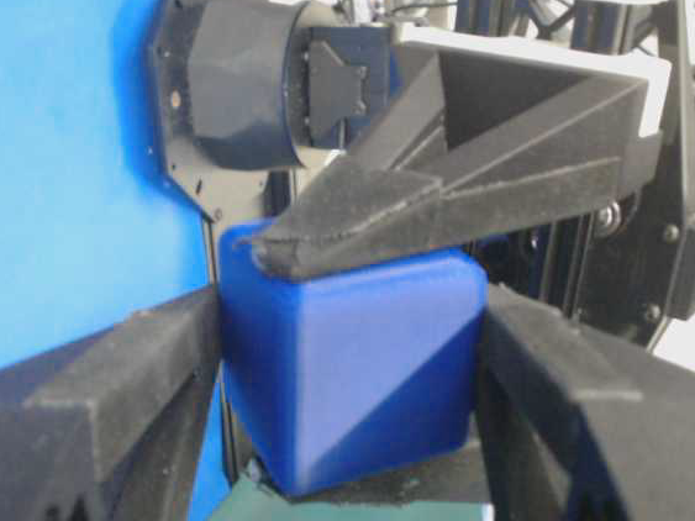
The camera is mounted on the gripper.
> At what distance from the camera does point (96, 188) appear in millimeters? Roughly is fine. Tell me briefly.
506mm.
> Point (536, 483) is how far from the camera in millimeters? Roughly is fine. Answer in a sentence.
That's 123mm.
> Let me know the depth of point (604, 117). Report lengths in millimeters. Roughly is fine. Answer in a sentence.
Its depth is about 157mm.
